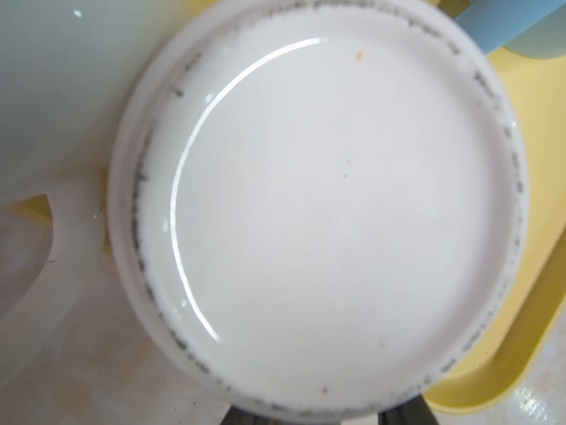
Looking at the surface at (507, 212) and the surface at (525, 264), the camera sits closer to the surface at (507, 212).
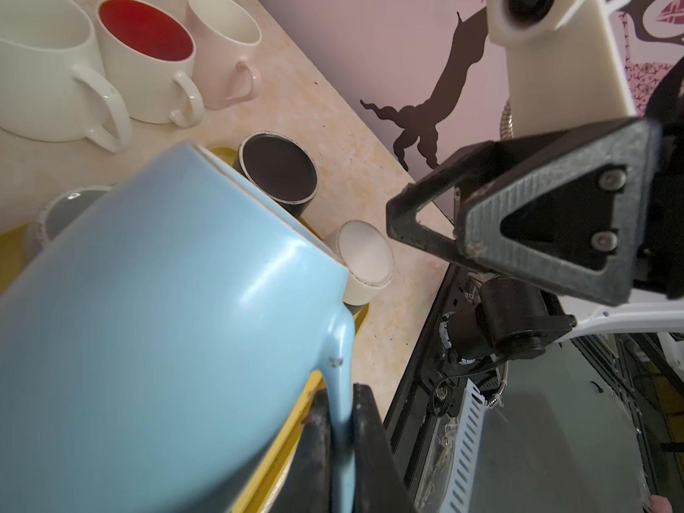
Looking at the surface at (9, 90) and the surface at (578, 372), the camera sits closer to the surface at (9, 90).
